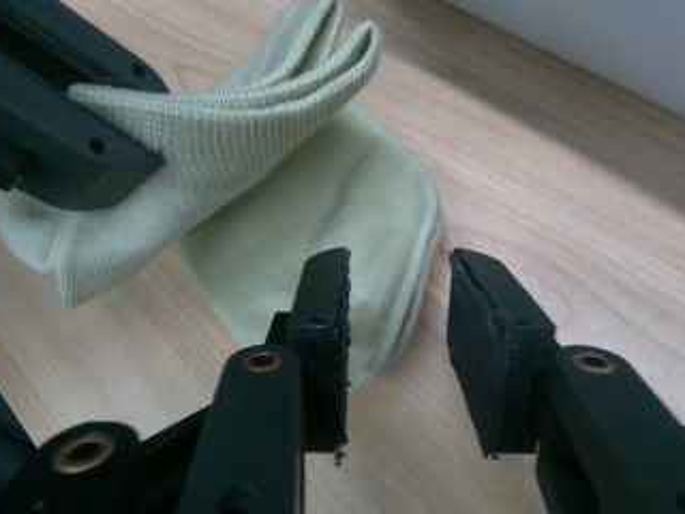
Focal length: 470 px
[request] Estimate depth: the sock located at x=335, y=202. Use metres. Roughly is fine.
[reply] 0.14 m
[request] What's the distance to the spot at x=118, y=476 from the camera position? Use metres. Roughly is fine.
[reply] 0.05 m
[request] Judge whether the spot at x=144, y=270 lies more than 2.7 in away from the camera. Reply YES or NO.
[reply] YES
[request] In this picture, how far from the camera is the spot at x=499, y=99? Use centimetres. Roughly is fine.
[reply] 15 cm
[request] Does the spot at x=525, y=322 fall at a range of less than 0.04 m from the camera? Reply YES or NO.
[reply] NO
